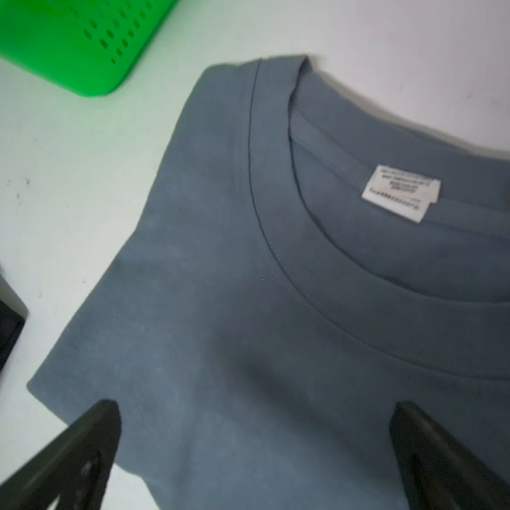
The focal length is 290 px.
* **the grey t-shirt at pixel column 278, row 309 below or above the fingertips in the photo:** Above.
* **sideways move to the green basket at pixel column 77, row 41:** Left by 4.2 in.
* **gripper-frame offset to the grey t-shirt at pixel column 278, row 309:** Right by 0.5 in, up by 0.0 in, forward by 2.1 in.
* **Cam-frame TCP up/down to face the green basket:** Up.
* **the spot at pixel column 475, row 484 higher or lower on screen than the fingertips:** Lower.
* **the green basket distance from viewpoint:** 6.8 in.
